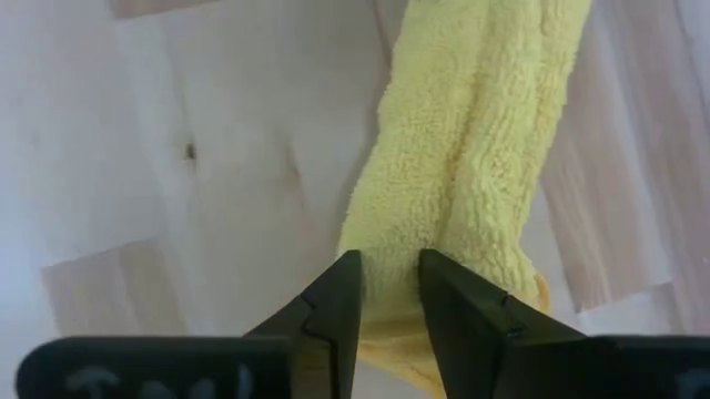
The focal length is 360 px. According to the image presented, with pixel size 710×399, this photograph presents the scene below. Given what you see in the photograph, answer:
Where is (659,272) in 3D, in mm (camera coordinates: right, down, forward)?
(121, 28, 142)

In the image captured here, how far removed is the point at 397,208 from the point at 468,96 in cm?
4.1

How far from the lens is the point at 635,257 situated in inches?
5.55

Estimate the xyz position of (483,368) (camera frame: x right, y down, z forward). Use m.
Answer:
(0.023, 0.031, 0.066)

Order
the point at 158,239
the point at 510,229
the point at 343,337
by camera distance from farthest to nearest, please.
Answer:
1. the point at 158,239
2. the point at 510,229
3. the point at 343,337

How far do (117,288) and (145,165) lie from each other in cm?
4.3

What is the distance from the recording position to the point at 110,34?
0.403 ft

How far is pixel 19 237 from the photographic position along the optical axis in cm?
11.8

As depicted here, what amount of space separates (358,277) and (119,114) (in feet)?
0.330

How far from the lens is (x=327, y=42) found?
13.1cm

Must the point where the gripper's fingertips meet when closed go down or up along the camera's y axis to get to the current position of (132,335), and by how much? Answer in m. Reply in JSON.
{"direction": "down", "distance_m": 0.027}

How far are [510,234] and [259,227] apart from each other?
8.2 centimetres

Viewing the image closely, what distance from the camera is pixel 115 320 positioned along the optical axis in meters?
0.121

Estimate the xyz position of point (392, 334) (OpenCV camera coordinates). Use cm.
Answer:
(1.1, 4.1, 11.0)

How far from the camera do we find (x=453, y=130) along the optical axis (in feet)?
0.357

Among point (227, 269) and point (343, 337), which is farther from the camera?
point (227, 269)

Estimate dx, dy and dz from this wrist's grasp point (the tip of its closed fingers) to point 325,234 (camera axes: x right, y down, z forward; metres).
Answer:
(-0.021, -0.007, 0.020)

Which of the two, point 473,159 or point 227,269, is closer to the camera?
point 473,159

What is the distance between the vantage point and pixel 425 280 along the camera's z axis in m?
0.098

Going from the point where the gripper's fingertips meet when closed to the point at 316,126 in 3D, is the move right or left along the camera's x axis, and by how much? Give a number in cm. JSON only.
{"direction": "left", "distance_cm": 2.5}

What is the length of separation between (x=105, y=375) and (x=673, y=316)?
18.8 cm

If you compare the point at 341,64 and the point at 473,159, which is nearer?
the point at 473,159

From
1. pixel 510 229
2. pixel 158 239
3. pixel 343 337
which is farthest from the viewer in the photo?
pixel 158 239

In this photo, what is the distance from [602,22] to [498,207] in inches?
4.00

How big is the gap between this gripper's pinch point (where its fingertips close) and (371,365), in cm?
4.5

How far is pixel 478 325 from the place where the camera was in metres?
0.067

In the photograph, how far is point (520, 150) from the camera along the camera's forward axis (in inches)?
4.20
